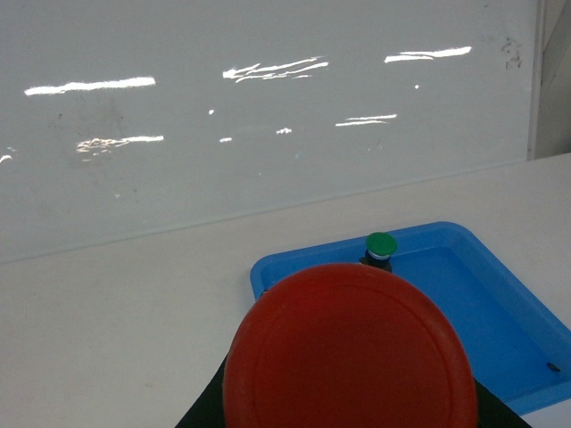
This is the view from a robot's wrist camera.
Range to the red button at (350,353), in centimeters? 6.5 centimeters
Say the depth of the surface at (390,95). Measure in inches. 24.7 inches
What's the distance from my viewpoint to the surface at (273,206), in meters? 0.619 meters
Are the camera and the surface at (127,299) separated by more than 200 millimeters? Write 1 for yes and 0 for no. 1
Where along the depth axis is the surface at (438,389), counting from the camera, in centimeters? 6.3 centimeters
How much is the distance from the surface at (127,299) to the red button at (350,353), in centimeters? 46.8 centimeters
